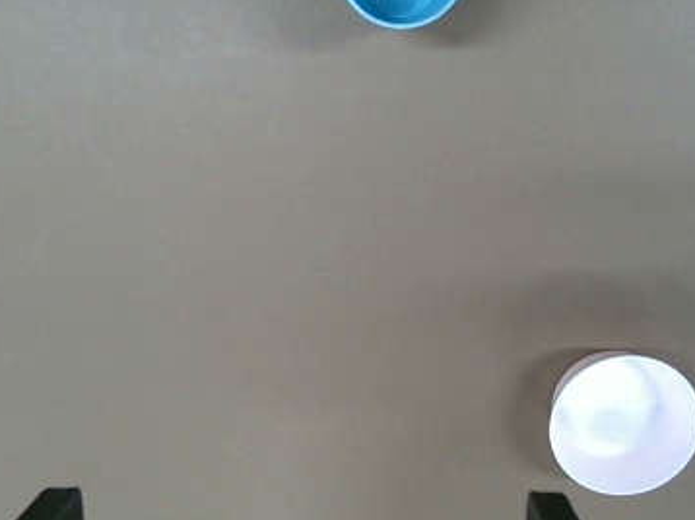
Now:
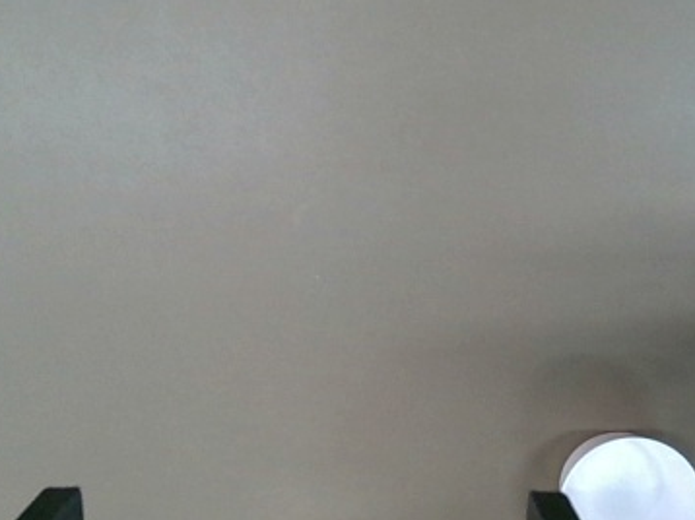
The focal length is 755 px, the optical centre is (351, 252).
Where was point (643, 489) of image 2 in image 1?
[640, 409]
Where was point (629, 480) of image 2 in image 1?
[626, 399]
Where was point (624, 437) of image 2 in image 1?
[621, 355]
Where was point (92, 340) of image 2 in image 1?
[59, 259]
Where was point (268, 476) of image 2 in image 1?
[248, 398]
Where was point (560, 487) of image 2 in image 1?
[551, 408]
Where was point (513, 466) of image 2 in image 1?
[503, 386]
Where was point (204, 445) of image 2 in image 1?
[180, 367]
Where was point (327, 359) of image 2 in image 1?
[305, 277]
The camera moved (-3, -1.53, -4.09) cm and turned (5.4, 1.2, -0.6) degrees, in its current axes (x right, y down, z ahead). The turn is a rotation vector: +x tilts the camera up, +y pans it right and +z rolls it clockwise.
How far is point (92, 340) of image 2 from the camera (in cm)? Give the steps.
Same point in image 1: (59, 259)
Lens distortion: small
With the camera's turn undone = (59, 259) rotated by (-5.4, -1.2, 0.6) degrees = (39, 328)
Parallax in x = 39 − 92 = -53 px
Pixels from centre = 39 − 351 = -312 px
Depth = (focal length × move right − pixels from centre × move ahead) ÷ parallax = (755 × (-3) − (-312) × (-4.09)) ÷ (-53) = (-2265 − 1276.08) ÷ (-53) = -3541.08 ÷ (-53) = 66.8 cm
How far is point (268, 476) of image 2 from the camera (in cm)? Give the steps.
Same point in image 1: (248, 398)
Lens distortion: small
With the camera's turn undone = (248, 398) rotated by (-5.4, -1.2, 0.6) degrees = (227, 473)
Parallax in x = 227 − 268 = -41 px
Pixels from centre = 227 − 351 = -124 px
Depth = (focal length × move right − pixels from centre × move ahead) ÷ parallax = (755 × (-3) − (-124) × (-4.09)) ÷ (-41) = (-2265 − 507.16) ÷ (-41) = -2772.16 ÷ (-41) = 67.6 cm
